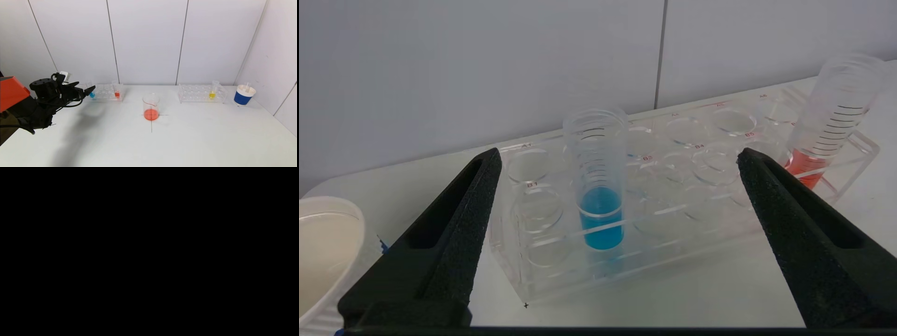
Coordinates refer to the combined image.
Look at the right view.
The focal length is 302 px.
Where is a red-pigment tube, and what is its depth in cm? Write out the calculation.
Position in the image: (827, 116)
Edges: (808, 99), (854, 129)
Size in pixels = sqrt((854 - 808)^2 + (129 - 99)^2) = 55 px
Actual size: about 3.0 cm
Depth = focal length * actual size / size in pixels = 302 * 3.0 / 55 = 16.5 cm
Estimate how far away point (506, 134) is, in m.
0.34
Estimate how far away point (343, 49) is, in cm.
23.5
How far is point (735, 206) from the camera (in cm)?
24.2
